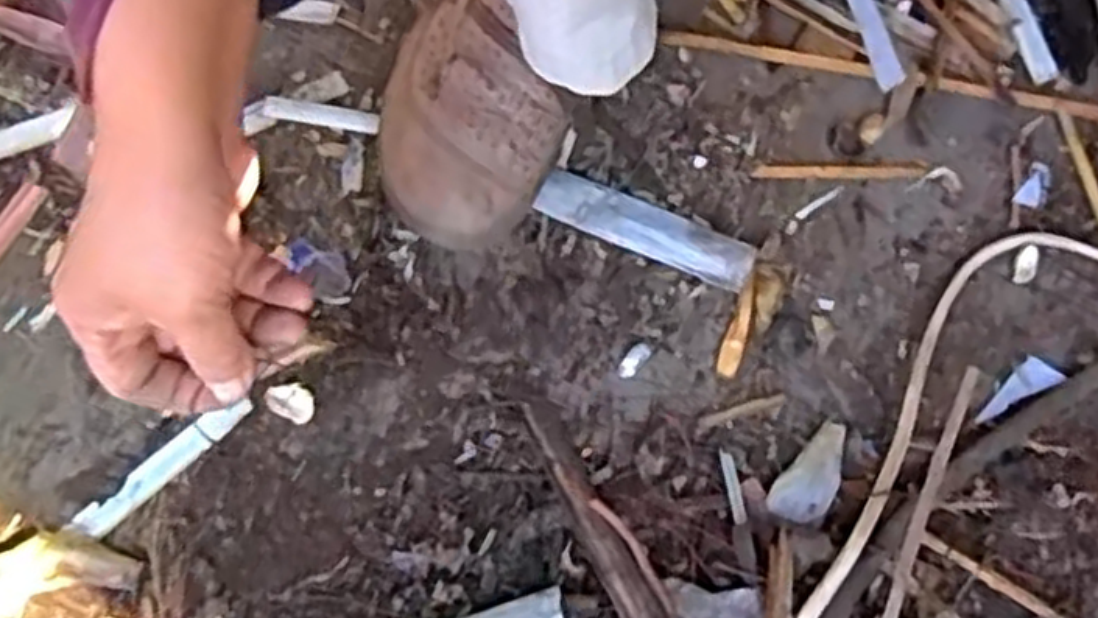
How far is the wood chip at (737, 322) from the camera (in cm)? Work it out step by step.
Endpoints: (752, 278), (719, 377)
Actual span ≈ 5.0 cm
Apparent span = √((752 - 719)² + (377 - 278)²) = 104 px
Focal length ≈ 1060 px
Depth = focal length · actual span / apparent span = 1060 · 5.0 / 104 = 51.0 cm
